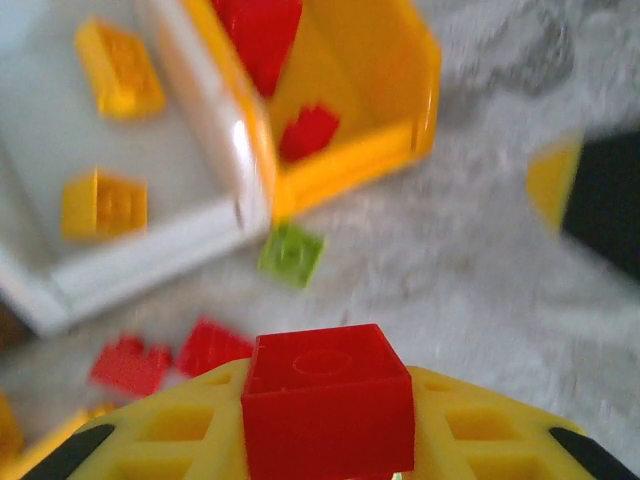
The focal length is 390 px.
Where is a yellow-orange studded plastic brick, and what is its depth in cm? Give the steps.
Pixel: (118, 67)
Edges: (88, 78), (149, 57)
Span in the image = √((149 - 88)² + (78 - 57)²) = 65 px
Actual span ≈ 3.8 cm
Distance from the camera = focal length × actual span / span in the image = 390 × 3.8 / 65 = 22.8 cm
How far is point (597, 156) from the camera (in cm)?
12.3
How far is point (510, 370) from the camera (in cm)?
26.9
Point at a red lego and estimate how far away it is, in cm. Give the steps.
Pixel: (327, 395)
Edges: (243, 413), (412, 397)
Span in the image = √((412 - 243)² + (413 - 397)²) = 170 px
Actual span ≈ 3.0 cm
Distance from the camera = focal length × actual span / span in the image = 390 × 3.0 / 170 = 6.9 cm
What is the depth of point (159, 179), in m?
0.237
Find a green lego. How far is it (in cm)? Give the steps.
Pixel: (292, 252)
Edges: (267, 242), (315, 266)
Span in the image = √((315 - 267)² + (266 - 242)²) = 54 px
Actual span ≈ 3.1 cm
Distance from the camera = focal length × actual span / span in the image = 390 × 3.1 / 54 = 22.4 cm
